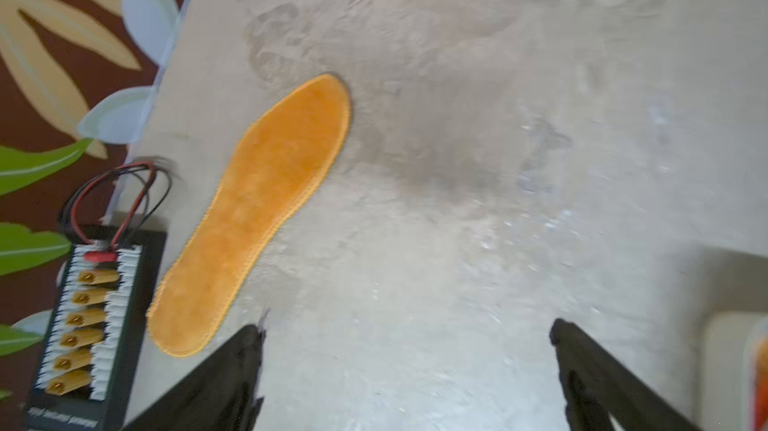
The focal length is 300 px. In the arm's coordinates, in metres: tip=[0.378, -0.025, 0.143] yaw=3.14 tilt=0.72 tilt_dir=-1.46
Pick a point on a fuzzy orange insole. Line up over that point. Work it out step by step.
Fuzzy orange insole: pixel (288, 148)
Where the gripper would land: (431, 292)
Error right in the picture ≈ -0.115 m
Error up in the picture ≈ 0.105 m
Picture right, in the arm's axes = (cos(yaw), sin(yaw)) = (cos(3.14), sin(3.14)) = (-1.000, 0.002)
Picture up, in the arm's axes = (-sin(yaw), cos(yaw)) = (-0.002, -1.000)
Move = error right × picture right + error up × picture up = -0.115 × (-1.000, 0.002) + 0.105 × (-0.002, -1.000) = (0.115, -0.105) m
Goal = tip + move = (0.378, -0.025) + (0.115, -0.105) = (0.493, -0.130) m
Distance to move = √(0.115² + (-0.105)²) = 0.156 m
Already lined up (within 0.02 m)? 0.156 ≥ 0.02, so no
